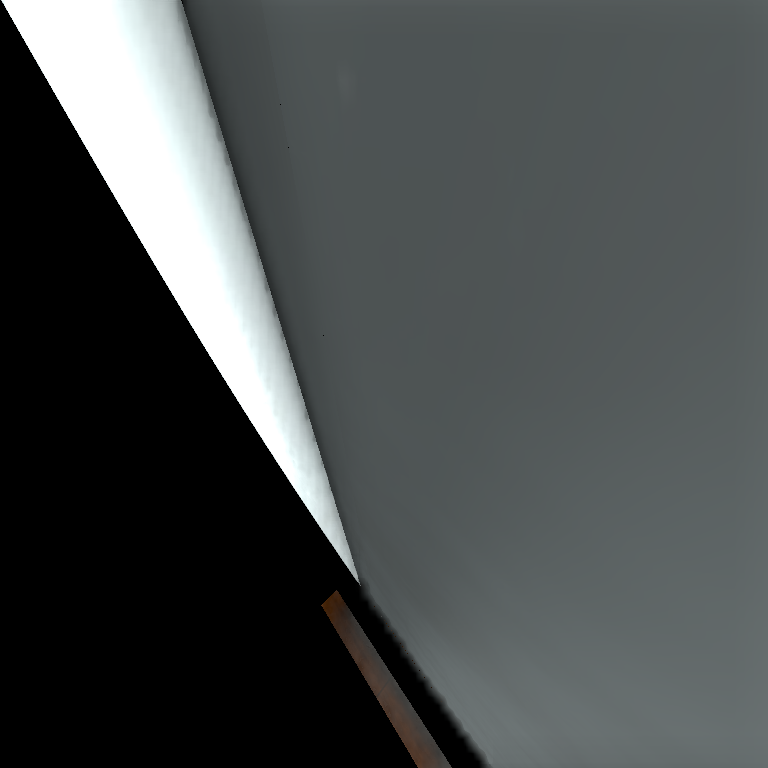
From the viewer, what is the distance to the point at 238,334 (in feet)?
0.969

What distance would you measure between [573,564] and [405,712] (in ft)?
5.553

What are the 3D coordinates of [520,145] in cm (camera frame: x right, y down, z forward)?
(4.0, -7.0, 8.0)

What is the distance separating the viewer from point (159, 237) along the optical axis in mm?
213

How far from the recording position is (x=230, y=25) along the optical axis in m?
0.145

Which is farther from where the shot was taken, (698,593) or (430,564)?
(430,564)

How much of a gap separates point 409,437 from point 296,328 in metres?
0.169

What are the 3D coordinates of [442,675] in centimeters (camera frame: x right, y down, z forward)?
(16.0, 79.7, 74.4)

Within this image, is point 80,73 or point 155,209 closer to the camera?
point 80,73

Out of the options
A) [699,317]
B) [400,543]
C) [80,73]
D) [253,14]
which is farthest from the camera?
[400,543]

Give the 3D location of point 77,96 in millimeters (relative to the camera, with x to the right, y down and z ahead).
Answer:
(-178, -167, 159)

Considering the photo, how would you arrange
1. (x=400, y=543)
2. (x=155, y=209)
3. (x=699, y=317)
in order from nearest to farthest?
(x=699, y=317) < (x=155, y=209) < (x=400, y=543)

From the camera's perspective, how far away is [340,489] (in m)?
0.545

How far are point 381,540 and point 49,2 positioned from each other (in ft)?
2.013

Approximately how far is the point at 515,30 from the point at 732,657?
0.226 m

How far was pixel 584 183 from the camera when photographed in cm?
7.3

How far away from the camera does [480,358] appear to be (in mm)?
128

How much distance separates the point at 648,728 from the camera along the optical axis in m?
0.169

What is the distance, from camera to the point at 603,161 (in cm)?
6.9

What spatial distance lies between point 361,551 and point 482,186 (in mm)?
854

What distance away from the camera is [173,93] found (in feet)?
0.596

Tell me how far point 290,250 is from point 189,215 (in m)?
0.087

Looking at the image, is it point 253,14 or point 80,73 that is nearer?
point 253,14
